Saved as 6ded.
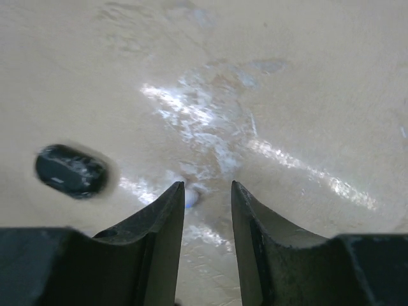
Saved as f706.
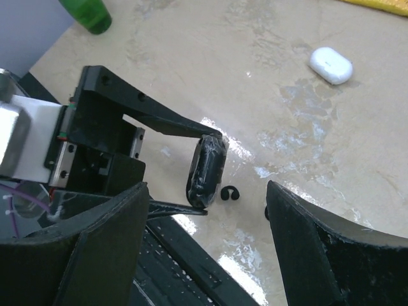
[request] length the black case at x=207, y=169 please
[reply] Estimated 64 mm.
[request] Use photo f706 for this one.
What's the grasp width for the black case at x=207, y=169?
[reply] Close to 31 mm.
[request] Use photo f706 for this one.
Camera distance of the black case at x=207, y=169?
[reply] Close to 212 mm.
